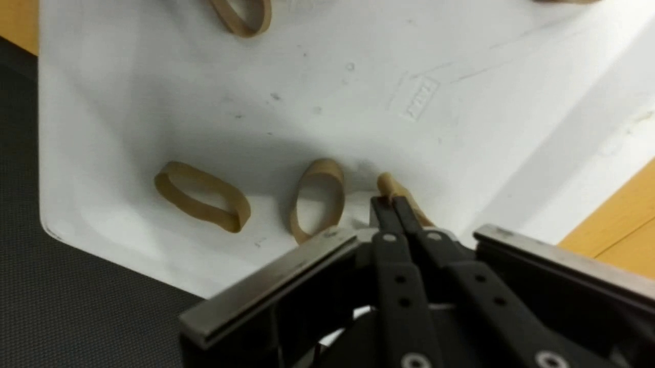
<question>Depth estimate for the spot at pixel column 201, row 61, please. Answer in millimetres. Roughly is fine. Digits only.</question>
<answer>172</answer>
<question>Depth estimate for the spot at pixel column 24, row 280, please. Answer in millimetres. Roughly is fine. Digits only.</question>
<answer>252</answer>
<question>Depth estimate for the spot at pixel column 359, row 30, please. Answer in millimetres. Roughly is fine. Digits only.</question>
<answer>157</answer>
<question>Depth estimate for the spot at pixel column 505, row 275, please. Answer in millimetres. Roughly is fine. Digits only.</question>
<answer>119</answer>
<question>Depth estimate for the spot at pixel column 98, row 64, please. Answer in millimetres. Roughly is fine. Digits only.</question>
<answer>177</answer>
